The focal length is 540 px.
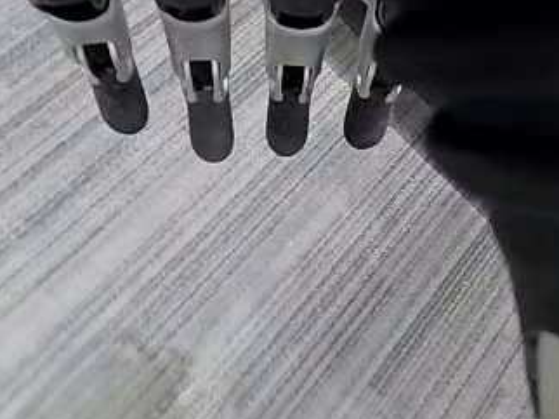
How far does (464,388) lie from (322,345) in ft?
0.526

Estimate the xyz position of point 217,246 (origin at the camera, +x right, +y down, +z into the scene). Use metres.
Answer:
(-0.063, 0.038, 0.557)

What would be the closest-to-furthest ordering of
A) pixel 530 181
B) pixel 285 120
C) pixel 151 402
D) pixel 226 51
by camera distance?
pixel 530 181, pixel 226 51, pixel 285 120, pixel 151 402

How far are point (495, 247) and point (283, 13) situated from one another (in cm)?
54.6

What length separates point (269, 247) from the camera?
56.7cm

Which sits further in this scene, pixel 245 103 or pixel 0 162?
pixel 245 103

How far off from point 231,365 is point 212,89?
400 millimetres

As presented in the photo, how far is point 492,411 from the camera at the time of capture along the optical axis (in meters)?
0.560

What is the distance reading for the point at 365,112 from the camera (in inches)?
6.74

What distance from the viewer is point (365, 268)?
58.2 centimetres

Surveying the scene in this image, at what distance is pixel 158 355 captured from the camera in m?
0.513

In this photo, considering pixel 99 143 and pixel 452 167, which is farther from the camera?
pixel 99 143

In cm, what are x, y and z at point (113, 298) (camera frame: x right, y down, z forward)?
(-15.9, 8.6, 52.1)

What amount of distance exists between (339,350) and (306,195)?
169 mm

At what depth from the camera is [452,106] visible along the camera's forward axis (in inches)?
2.61

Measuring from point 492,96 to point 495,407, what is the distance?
585 mm

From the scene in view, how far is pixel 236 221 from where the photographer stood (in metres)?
0.569

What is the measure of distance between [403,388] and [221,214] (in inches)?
10.24

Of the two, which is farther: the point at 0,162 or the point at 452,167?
the point at 0,162

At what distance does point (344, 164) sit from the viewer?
0.616 meters

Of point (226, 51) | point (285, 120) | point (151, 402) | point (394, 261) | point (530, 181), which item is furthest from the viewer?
point (394, 261)

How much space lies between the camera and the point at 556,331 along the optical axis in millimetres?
73

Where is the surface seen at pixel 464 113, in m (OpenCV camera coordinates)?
(0.022, -0.011, 0.066)
